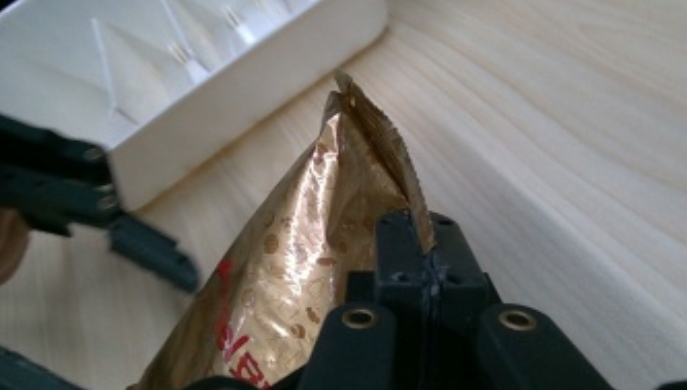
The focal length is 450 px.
Okay, the tray at (240, 67) versus the surface at (221, 27): which one's closer to the camera?
The tray at (240, 67)

Okay, the surface at (83, 65) versus the surface at (634, 279): which one's closer to the camera?
The surface at (634, 279)

Okay, the surface at (461, 157) versus the surface at (95, 333): which one's closer to the camera?
The surface at (461, 157)

Okay, the surface at (322, 73) versus the surface at (153, 327): which one's closer to the camera?
The surface at (153, 327)

